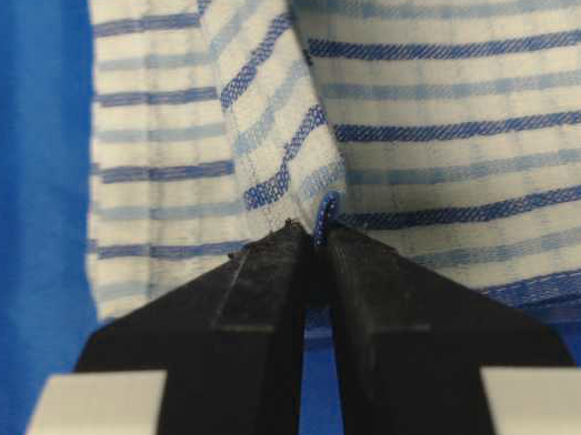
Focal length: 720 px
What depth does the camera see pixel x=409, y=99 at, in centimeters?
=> 22.6
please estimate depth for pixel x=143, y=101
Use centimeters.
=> 23.3
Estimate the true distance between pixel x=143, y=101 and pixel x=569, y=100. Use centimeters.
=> 13.6
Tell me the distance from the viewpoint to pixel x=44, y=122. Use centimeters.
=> 24.6
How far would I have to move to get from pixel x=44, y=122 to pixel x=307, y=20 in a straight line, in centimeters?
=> 9.6
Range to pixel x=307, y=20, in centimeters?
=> 22.1
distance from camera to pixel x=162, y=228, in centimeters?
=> 21.9
